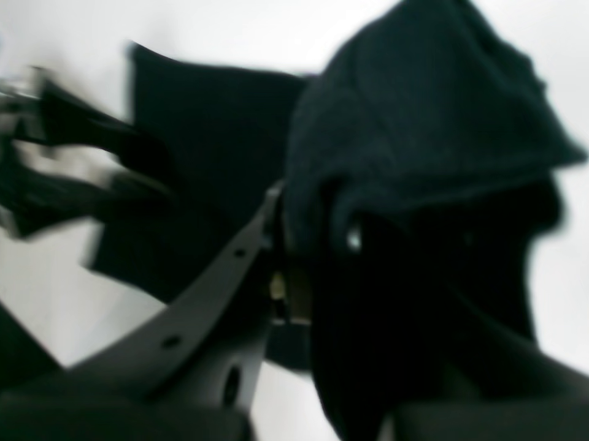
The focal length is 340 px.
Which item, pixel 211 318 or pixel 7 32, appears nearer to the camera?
pixel 211 318

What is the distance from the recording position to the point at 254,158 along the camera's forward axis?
23.8 centimetres

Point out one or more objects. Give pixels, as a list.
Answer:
- cloth [419, 123]

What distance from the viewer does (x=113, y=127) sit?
27.6 centimetres

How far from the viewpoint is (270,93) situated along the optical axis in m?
0.261

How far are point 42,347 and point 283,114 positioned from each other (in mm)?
303

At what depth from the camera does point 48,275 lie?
1.089 feet

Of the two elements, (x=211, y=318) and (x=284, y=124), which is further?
(x=284, y=124)

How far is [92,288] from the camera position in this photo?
1.019 ft

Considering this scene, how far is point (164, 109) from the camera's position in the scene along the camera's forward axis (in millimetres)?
307

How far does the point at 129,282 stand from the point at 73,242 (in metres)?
0.078

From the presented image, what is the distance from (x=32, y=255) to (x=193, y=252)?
20.1 cm

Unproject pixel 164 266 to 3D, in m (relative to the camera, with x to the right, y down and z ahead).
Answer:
(-0.100, 0.036, 0.272)

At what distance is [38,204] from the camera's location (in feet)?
0.837

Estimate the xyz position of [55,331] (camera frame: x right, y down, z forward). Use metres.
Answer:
(-0.214, 0.100, 0.319)

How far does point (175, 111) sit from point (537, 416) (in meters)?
0.319

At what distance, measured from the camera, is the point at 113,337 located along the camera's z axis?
0.966 feet

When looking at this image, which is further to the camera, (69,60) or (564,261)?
(69,60)
